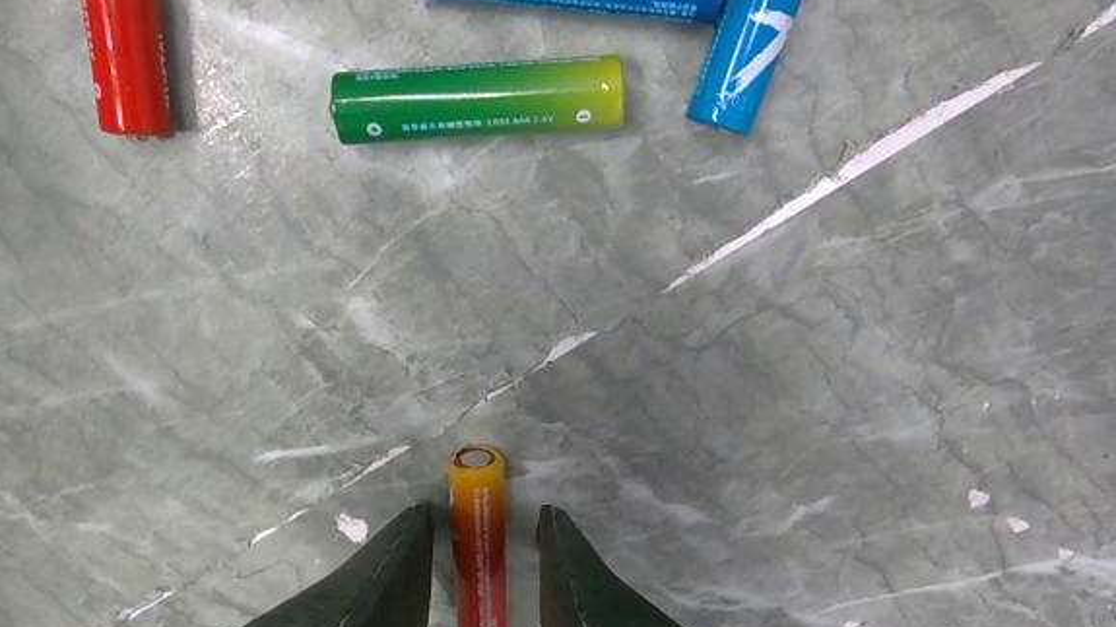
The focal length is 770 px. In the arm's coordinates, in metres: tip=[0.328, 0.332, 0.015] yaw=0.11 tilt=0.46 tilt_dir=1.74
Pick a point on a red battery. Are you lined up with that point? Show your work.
Red battery: pixel (127, 47)
Going straight down, the gripper lands at: (481, 525)
Error right in the image ≈ -0.049 m
Error up in the image ≈ 0.084 m
Image right, in the arm's axes = (cos(yaw), sin(yaw)) = (cos(0.11), sin(0.11)) = (0.994, 0.110)
Image up, in the arm's axes = (-sin(yaw), cos(yaw)) = (-0.110, 0.994)
Move = error right × image right + error up × image up = -0.049 × (0.994, 0.110) + 0.084 × (-0.110, 0.994) = (-0.058, 0.078) m
New position = tip + move = (0.328, 0.332) + (-0.058, 0.078) = (0.270, 0.410) m
Length of the move = √((-0.058)² + 0.078²) = 0.097 m
Lined up (within 0.02 m)? 0.097 ≥ 0.02, so no
